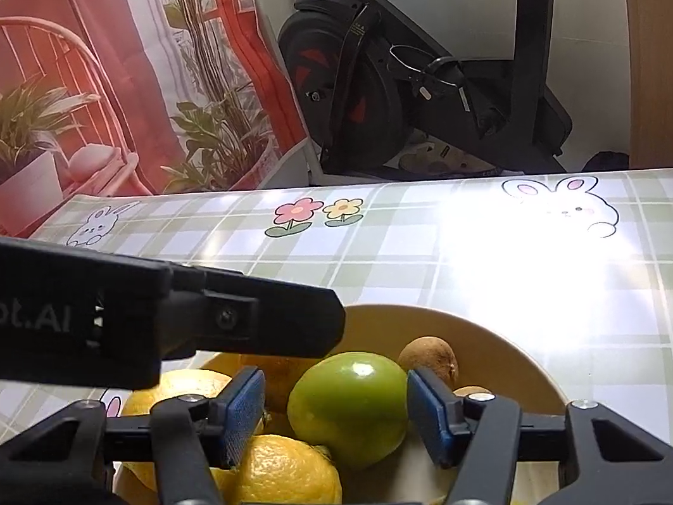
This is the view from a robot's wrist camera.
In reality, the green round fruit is 4.5 cm wide.
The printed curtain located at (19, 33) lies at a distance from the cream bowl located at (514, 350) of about 77.3 cm.
